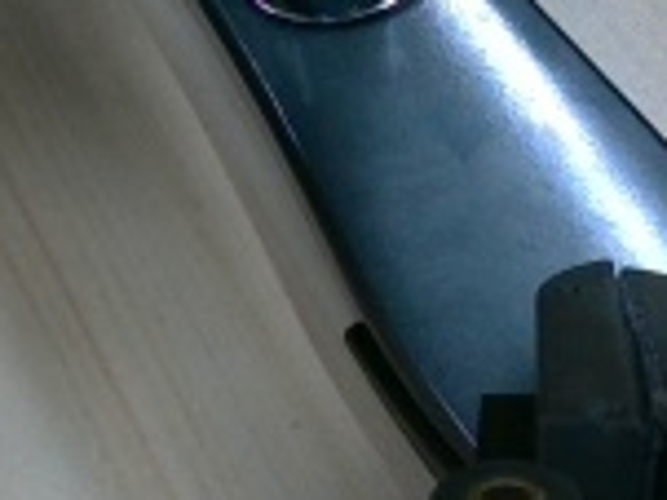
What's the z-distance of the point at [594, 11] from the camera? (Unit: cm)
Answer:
15
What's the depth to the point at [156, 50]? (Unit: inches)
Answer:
6
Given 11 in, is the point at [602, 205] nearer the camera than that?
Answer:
yes
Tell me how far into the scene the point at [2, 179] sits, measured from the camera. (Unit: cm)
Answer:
15
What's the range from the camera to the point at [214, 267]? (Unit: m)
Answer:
0.14
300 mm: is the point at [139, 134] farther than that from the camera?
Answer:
no
